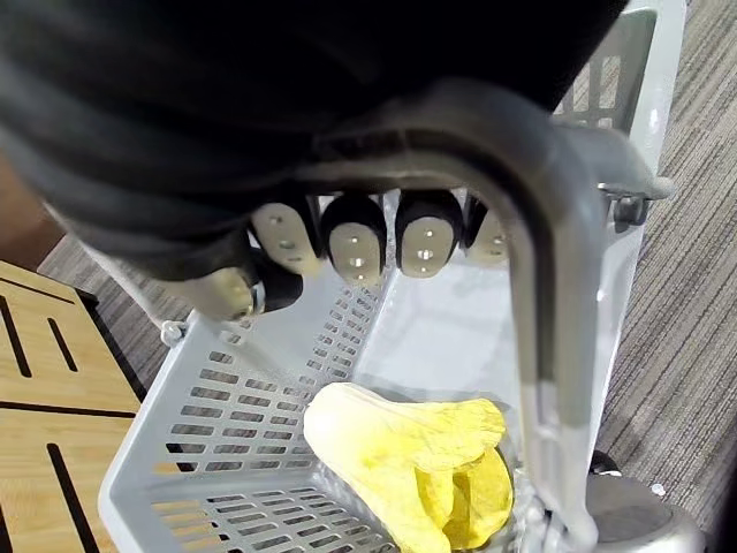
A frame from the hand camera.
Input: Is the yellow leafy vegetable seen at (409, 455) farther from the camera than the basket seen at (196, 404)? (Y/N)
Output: Y
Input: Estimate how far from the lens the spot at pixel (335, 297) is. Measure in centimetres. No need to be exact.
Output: 33 cm
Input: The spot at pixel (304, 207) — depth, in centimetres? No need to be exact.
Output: 8 cm
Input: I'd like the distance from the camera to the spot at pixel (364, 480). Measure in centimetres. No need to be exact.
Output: 29 cm
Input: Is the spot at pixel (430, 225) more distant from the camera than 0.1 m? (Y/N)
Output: N
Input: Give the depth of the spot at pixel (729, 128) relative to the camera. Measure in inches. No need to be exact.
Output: 23 in
